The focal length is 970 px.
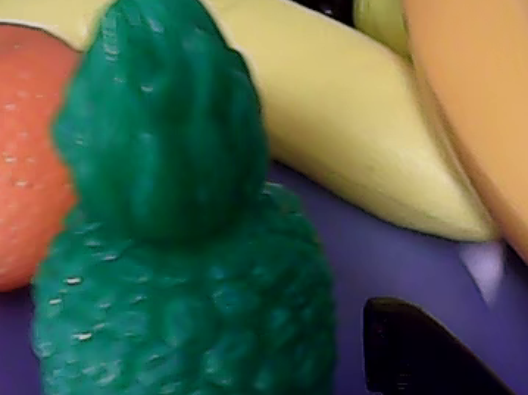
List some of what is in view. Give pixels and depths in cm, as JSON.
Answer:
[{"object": "yellow banana", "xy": [351, 121], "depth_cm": 19.3}, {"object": "pineapple", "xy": [181, 310], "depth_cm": 10.8}]

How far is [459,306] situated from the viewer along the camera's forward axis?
17.5 cm

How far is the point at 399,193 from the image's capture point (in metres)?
0.19

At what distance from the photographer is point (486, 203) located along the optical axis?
165mm

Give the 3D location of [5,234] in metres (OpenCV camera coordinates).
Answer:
(-0.041, 0.006, 0.153)

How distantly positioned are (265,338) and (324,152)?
0.293 ft

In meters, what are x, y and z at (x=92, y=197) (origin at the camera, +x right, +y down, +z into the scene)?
(-0.019, 0.000, 0.105)

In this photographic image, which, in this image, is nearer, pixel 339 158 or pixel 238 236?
pixel 238 236

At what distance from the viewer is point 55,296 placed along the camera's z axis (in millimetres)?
116

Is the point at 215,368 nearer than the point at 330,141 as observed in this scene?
Yes

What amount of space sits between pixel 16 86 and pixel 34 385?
0.05 m

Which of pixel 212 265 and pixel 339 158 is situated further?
pixel 339 158

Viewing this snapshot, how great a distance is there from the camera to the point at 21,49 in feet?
0.52

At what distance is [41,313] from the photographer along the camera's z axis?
0.12m

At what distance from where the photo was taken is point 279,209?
0.12 meters

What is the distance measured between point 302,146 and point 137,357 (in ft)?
0.32

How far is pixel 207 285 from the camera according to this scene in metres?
0.11

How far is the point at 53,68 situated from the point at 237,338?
0.224 ft
